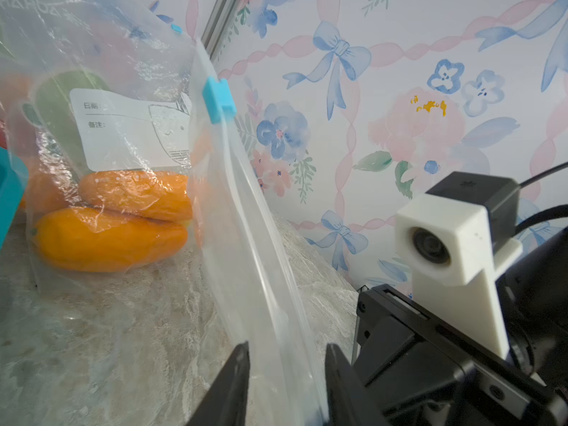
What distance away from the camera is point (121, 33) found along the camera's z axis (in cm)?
28.3

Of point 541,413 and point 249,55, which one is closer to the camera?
point 541,413

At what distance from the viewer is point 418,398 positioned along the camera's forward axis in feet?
0.361

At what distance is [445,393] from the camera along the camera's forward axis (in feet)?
0.365

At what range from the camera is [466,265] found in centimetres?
9.5

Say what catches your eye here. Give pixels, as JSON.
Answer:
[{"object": "zipper strip", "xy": [247, 228]}]

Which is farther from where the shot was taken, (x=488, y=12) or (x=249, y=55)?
(x=249, y=55)

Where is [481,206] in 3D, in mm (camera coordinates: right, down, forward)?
(80, -2, 96)

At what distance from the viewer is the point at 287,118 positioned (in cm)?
63.9

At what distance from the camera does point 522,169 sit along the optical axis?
0.486m

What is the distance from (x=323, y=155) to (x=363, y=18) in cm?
28.0

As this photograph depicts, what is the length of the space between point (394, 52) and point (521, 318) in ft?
1.736

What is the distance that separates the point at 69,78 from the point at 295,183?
0.508m

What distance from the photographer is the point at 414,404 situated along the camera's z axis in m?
0.111

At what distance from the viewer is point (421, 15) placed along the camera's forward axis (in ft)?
1.567

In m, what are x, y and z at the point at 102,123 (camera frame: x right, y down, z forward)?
(-0.188, -0.086, 0.254)

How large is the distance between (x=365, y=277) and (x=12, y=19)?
747mm

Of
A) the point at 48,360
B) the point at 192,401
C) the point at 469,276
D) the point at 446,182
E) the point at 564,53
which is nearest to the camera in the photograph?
the point at 469,276
